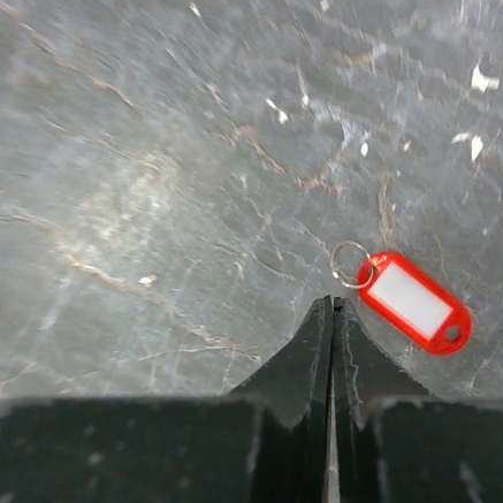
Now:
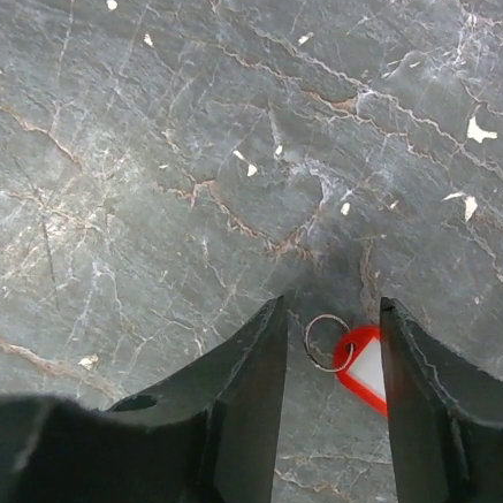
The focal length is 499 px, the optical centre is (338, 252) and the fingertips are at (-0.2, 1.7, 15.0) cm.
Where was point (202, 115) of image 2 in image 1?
[240, 71]
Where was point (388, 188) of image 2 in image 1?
[402, 130]
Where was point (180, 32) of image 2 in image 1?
[220, 2]
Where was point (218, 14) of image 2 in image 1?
out of view
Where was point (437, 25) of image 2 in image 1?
out of view
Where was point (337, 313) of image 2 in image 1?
[358, 241]
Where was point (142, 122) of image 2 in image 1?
[191, 78]
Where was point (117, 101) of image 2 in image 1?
[171, 61]
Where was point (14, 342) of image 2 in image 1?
[88, 263]
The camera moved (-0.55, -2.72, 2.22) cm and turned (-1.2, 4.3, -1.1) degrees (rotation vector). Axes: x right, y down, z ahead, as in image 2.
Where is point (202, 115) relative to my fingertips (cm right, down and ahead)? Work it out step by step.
In image 1: (240, 71)
Lens distortion: small
Corrected for the turn = (240, 71) rotated by (1.2, -4.3, 1.1) degrees = (203, 53)
Parallax in y = 53 - 115 = -62 px
Pixels from centre = 53 - 252 = -199 px
Depth = (focal length · move down - pixels from centre · move ahead) / parallax = (499 · (-2.72) - (-199) · 2.22) / (-62) = (-1357.28 - (-441.78)) / (-62) = -915.5 / (-62) = 14.8 cm
Right of the camera = (x - centre x) · depth / focal length = (202 - 338) · 14.8 / 499 = -4.0 cm
Down from the camera = (y - centre y) · depth / focal length = (115 - 252) · 14.8 / 499 = -4.1 cm
From the fingertips = (right, down, depth) - fingertips = (-4.0, -4.1, 14.8) - (-0.2, 1.7, 15.0) = (-3.8, -5.8, -0.2) cm
Between the fingers? no
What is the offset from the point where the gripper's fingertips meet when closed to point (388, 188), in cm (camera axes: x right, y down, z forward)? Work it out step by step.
In image 1: (402, 130)
Lens distortion: small
Corrected for the turn = (402, 130) rotated by (1.2, -4.3, 1.1) degrees = (367, 121)
Parallax in y = 121 - 188 = -67 px
Pixels from centre = 121 - 252 = -131 px
Depth = (focal length · move down - pixels from centre · move ahead) / parallax = (499 · (-2.72) - (-131) · 2.22) / (-67) = (-1357.28 - (-290.82)) / (-67) = -1066.46 / (-67) = 15.9 cm
Right of the camera = (x - centre x) · depth / focal length = (388 - 338) · 15.9 / 499 = 1.6 cm
Down from the camera = (y - centre y) · depth / focal length = (188 - 252) · 15.9 / 499 = -2.0 cm
From the fingertips = (right, down, depth) - fingertips = (1.6, -2.0, 15.9) - (-0.2, 1.7, 15.0) = (1.8, -3.7, 0.9) cm
Between the fingers? no
